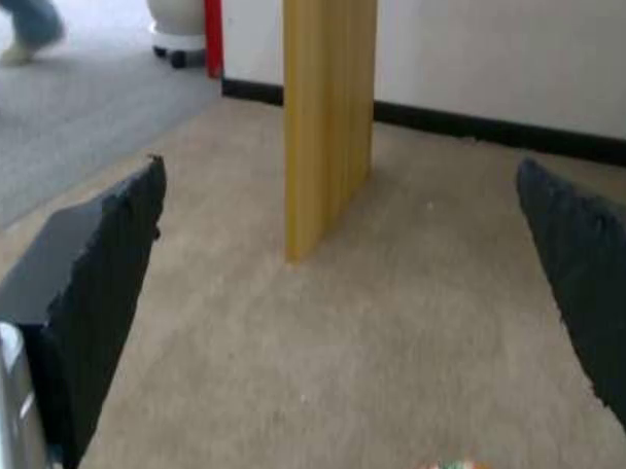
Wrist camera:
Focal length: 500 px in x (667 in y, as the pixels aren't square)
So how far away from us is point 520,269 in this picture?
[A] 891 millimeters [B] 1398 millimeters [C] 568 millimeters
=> A
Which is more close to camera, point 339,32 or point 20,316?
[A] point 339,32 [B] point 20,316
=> B
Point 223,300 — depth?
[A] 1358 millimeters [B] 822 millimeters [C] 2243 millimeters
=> B
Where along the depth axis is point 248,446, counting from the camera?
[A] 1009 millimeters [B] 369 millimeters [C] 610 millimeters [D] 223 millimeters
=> C
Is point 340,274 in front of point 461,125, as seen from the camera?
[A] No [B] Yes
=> B
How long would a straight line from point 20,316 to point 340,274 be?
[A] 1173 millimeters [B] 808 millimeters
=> B
